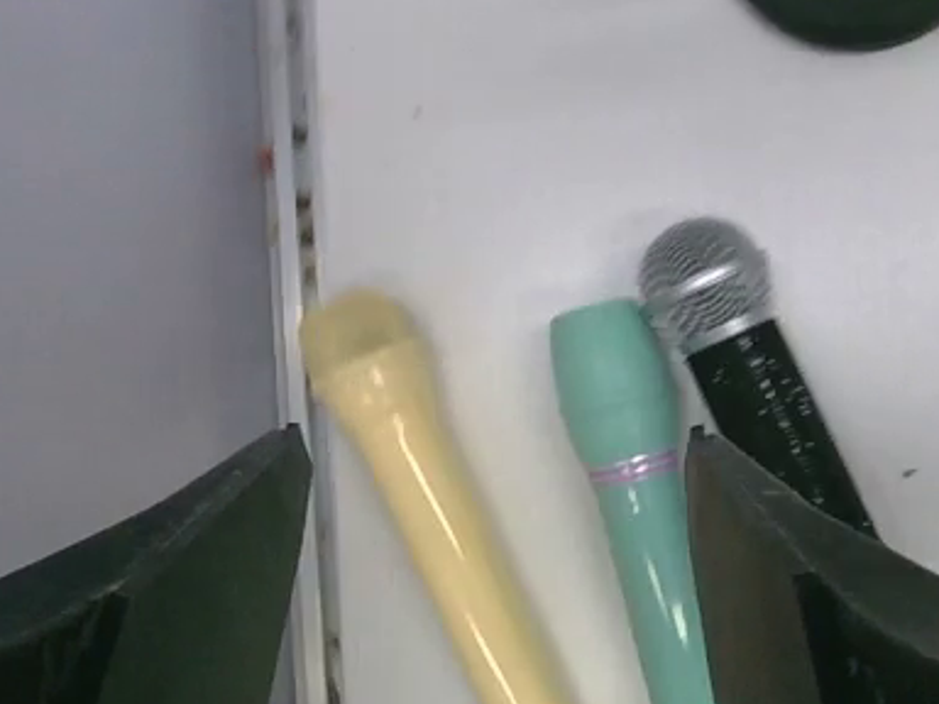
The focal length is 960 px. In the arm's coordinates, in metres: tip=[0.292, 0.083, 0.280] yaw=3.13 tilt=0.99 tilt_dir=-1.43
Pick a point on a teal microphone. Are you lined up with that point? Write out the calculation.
Teal microphone: pixel (610, 363)
Spot straight below the gripper: (652, 444)
Gap right in the image ≈ -0.014 m
Gap up in the image ≈ 0.031 m
Image right, in the arm's axes = (cos(yaw), sin(yaw)) = (cos(3.13), sin(3.13)) = (-1.000, 0.012)
Image up, in the arm's axes = (-sin(yaw), cos(yaw)) = (-0.012, -1.000)
Move = gap right · image right + gap up · image up = -0.014 · (-1.000, 0.012) + 0.031 · (-0.012, -1.000) = (0.014, -0.031) m
Goal = tip + move = (0.292, 0.083) + (0.014, -0.031) = (0.306, 0.052) m
Length of the move = √(0.014² + (-0.031)²) = 0.034 m
Lined up (within 0.02 m)? 0.034 ≥ 0.02, so no
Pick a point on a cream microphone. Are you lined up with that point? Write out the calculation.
Cream microphone: pixel (365, 350)
Spot straight below the gripper: (652, 444)
Gap right in the image ≈ -0.114 m
Gap up in the image ≈ 0.038 m
Image right, in the arm's axes = (cos(yaw), sin(yaw)) = (cos(3.13), sin(3.13)) = (-1.000, 0.012)
Image up, in the arm's axes = (-sin(yaw), cos(yaw)) = (-0.012, -1.000)
Move = gap right · image right + gap up · image up = -0.114 · (-1.000, 0.012) + 0.038 · (-0.012, -1.000) = (0.114, -0.039) m
Goal = tip + move = (0.292, 0.083) + (0.114, -0.039) = (0.406, 0.044) m
Length of the move = √(0.114² + (-0.039)²) = 0.120 m
Lined up (within 0.02 m)? 0.120 ≥ 0.02, so no
